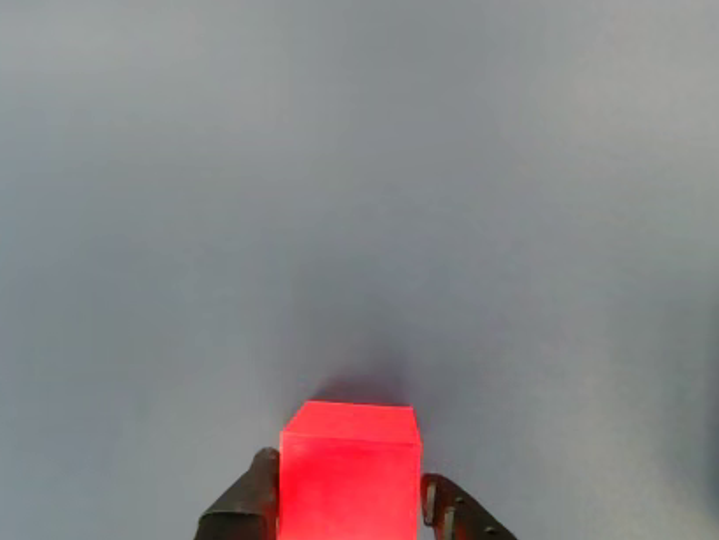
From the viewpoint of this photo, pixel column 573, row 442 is 167 millimeters away.
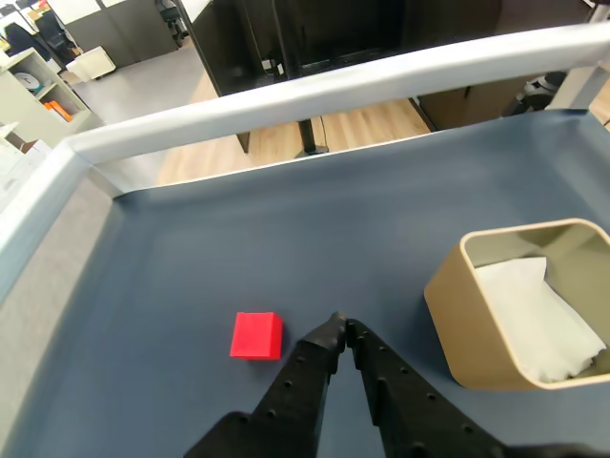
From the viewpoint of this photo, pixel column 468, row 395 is 204 millimeters away.
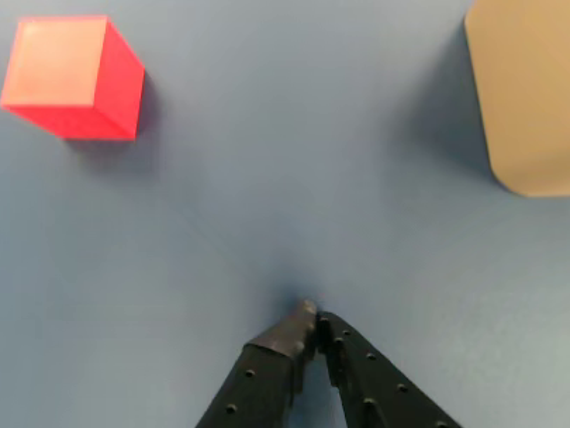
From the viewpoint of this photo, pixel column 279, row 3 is 164 millimeters away.
